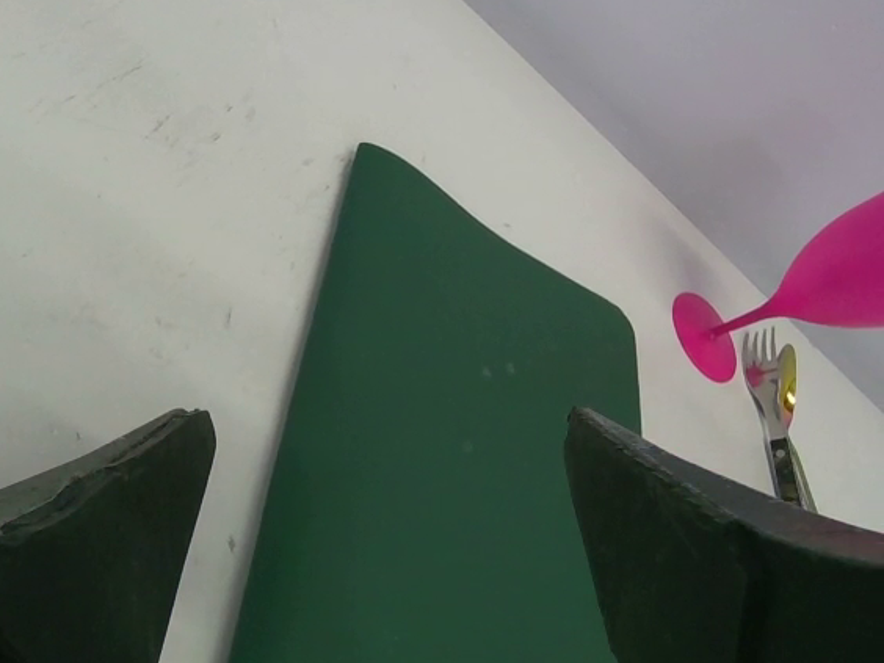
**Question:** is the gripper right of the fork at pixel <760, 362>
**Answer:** no

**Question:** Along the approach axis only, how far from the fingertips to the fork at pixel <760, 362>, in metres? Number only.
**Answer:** 0.222

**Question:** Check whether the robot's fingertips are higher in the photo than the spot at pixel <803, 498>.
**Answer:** yes

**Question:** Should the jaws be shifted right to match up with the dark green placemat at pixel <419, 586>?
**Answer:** yes

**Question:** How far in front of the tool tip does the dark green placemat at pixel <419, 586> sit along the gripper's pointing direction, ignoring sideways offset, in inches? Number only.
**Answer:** 0.2

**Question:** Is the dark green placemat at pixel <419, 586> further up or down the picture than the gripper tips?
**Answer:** down

